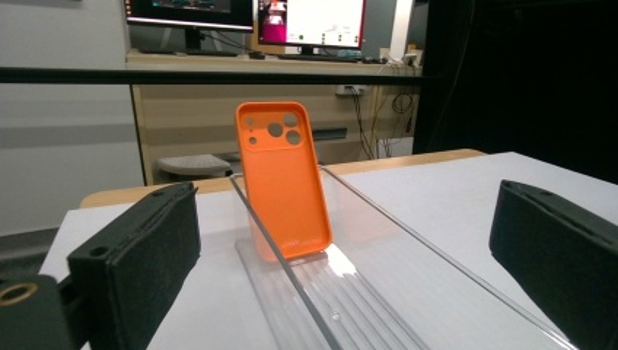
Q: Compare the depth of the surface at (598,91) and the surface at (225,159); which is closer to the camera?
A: surface at (598,91)
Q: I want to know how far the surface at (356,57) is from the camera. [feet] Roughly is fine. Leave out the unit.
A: 6
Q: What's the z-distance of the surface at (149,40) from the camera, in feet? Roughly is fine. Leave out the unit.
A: 6
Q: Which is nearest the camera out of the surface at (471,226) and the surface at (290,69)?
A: surface at (471,226)
